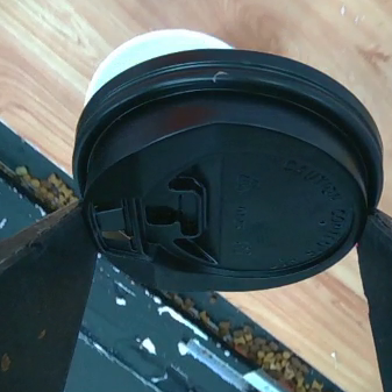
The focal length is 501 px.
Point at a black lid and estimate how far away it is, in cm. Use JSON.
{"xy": [228, 164], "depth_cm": 11.7}
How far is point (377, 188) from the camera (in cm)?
13.1
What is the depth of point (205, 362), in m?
0.398
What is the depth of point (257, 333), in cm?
40.1
